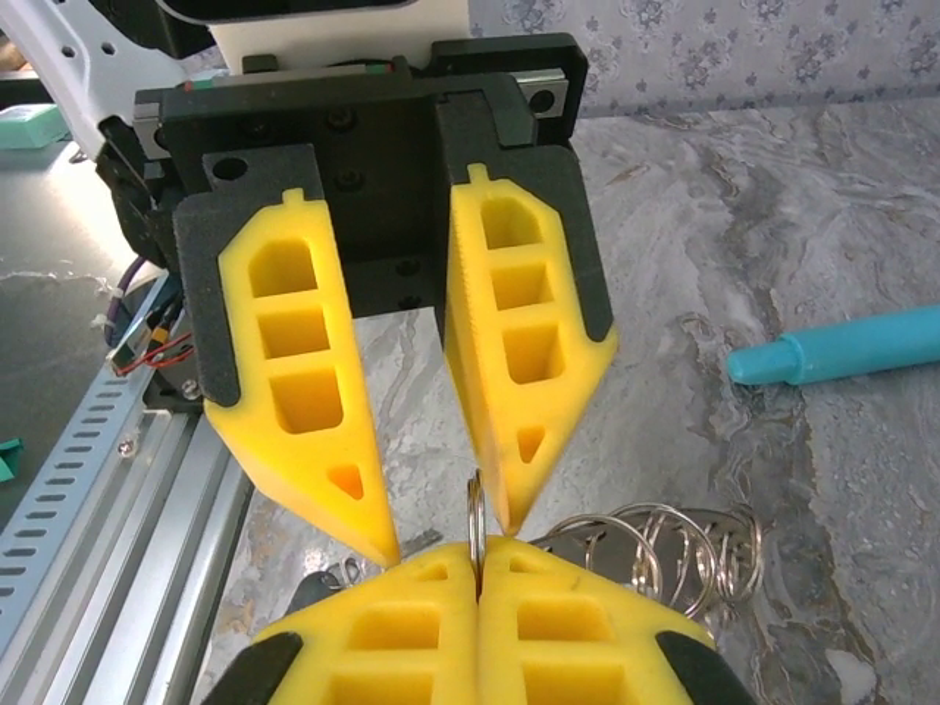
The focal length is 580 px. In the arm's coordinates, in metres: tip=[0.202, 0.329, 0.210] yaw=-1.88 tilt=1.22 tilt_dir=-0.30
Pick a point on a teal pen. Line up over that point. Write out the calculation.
Teal pen: pixel (902, 338)
Going straight down, the gripper lands: below the picture
Error right in the picture ≈ 0.245 m
Error up in the picture ≈ 0.194 m
Picture right, in the arm's axes = (cos(yaw), sin(yaw)) = (cos(-1.88), sin(-1.88)) = (-0.304, -0.953)
Picture up, in the arm's axes = (-sin(yaw), cos(yaw)) = (0.953, -0.304)
Move = error right × picture right + error up × picture up = 0.245 × (-0.304, -0.953) + 0.194 × (0.953, -0.304) = (0.110, -0.292) m
Goal = tip + move = (0.202, 0.329) + (0.110, -0.292) = (0.312, 0.037) m
Length of the move = √(0.110² + (-0.292)²) = 0.312 m
Lined up already (within 0.02 m)? 0.312 ≥ 0.02, so no
